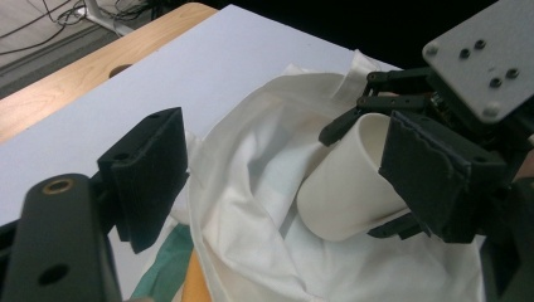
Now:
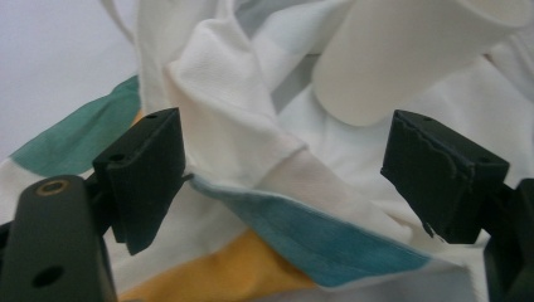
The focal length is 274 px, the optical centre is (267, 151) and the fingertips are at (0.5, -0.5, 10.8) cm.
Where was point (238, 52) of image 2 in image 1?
[257, 218]
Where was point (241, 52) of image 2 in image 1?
[259, 217]
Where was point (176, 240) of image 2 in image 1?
out of view
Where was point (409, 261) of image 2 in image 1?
out of view
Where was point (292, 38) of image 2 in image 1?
[288, 185]
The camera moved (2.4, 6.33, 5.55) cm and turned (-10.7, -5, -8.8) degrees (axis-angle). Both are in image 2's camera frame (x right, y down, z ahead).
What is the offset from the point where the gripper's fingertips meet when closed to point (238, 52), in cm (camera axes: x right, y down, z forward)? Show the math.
Same point in image 1: (257, 218)
Lens distortion: small
With the camera's turn undone = (257, 218) rotated by (10.7, 5, 8.8) degrees = (275, 165)
Parallax in y = 165 - 52 = 113 px
Pixels from centre = 165 - 151 = 14 px
Depth = (focal length · move down - pixels from centre · move ahead) / parallax = (274 · 6.33 - 14 · 5.55) / 113 = (1734.42 - 77.7) / 113 = 1656.72 / 113 = 14.7 cm
Right of the camera = (x - centre x) · depth / focal length = (238 - 267) · 14.7 / 274 = -1.6 cm
Down from the camera = (y - centre y) · depth / focal length = (52 - 151) · 14.7 / 274 = -5.3 cm
Offset = (right, down, depth) - fingertips = (-1.6, -5.3, 14.7) - (0.5, -0.5, 10.8) = (-2.1, -4.8, 3.9) cm
Would closing now pinch that exact spot? no
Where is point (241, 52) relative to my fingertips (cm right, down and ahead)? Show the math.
Same point in image 1: (259, 217)
Lens distortion: small
With the camera's turn undone = (259, 217) rotated by (10.7, 5, 8.8) degrees = (277, 165)
Parallax in y = 165 - 52 = 113 px
Pixels from centre = 165 - 151 = 14 px
Depth = (focal length · move down - pixels from centre · move ahead) / parallax = (274 · 6.33 - 14 · 5.55) / 113 = (1734.42 - 77.7) / 113 = 1656.72 / 113 = 14.7 cm
Right of the camera = (x - centre x) · depth / focal length = (241 - 267) · 14.7 / 274 = -1.4 cm
Down from the camera = (y - centre y) · depth / focal length = (52 - 151) · 14.7 / 274 = -5.3 cm
Offset = (right, down, depth) - fingertips = (-1.4, -5.3, 14.7) - (0.5, -0.5, 10.8) = (-1.9, -4.8, 3.9) cm
Would closing now pinch that exact spot? no
